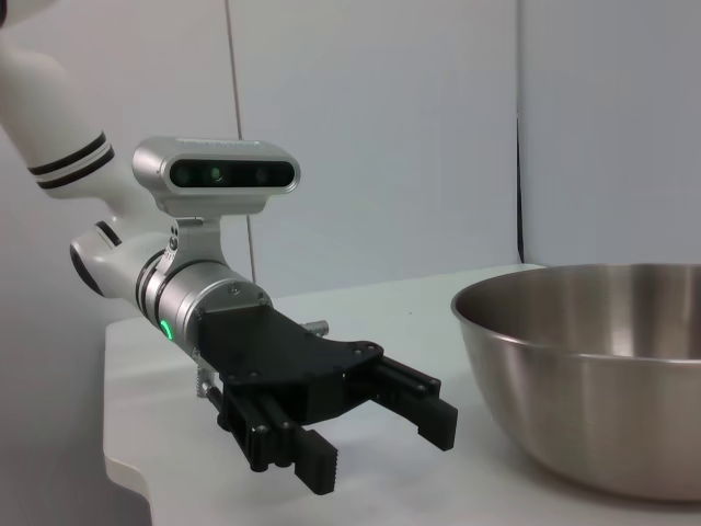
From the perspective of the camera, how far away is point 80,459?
0.853m

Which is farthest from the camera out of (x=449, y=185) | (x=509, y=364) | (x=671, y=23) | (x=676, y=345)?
(x=449, y=185)

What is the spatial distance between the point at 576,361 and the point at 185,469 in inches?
11.43

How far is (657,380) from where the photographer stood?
350 millimetres

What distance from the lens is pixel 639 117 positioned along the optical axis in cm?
81.5

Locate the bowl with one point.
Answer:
(592, 372)

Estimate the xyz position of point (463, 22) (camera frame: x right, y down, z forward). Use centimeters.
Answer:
(15.0, -34.3, 94.6)

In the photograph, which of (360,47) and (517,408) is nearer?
(517,408)

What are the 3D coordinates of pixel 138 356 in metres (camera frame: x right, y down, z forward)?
(-0.241, 0.101, 0.733)

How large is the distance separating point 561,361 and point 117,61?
650mm

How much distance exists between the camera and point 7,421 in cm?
81.7

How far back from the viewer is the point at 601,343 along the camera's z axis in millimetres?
536

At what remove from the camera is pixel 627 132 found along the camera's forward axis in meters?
0.834

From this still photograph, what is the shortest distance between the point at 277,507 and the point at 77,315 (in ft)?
1.635

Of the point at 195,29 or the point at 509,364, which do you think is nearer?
the point at 509,364

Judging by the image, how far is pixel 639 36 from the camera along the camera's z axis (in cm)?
79.8

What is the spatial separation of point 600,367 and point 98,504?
0.739 metres

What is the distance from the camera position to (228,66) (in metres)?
0.839
